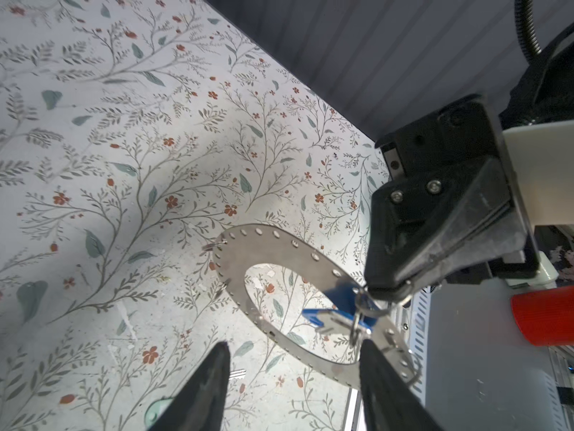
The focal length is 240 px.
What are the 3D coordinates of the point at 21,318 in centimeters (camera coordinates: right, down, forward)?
(-23.0, 8.4, 21.6)

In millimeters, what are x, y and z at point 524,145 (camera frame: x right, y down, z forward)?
(121, -33, 120)

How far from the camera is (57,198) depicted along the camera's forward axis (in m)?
0.264

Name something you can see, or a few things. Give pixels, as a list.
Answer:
- keyring (283, 245)

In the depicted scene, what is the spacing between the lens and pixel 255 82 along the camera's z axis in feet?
1.599

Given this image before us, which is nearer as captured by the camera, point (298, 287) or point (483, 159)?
point (483, 159)

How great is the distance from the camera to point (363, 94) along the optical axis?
23.33 inches

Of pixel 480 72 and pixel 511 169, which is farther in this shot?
pixel 480 72

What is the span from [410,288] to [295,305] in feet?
0.831

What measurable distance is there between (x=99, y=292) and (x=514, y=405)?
0.673m

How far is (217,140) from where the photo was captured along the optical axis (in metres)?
0.387

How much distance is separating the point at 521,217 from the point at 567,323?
59.9cm

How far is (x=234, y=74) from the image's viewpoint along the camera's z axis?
0.469m

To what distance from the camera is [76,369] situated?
0.217 metres

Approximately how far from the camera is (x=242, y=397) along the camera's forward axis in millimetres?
260

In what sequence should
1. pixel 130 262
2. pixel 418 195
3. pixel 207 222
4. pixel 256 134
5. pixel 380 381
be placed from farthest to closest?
1. pixel 256 134
2. pixel 207 222
3. pixel 130 262
4. pixel 418 195
5. pixel 380 381

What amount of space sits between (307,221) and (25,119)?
36.8 cm

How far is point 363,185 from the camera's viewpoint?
0.501m
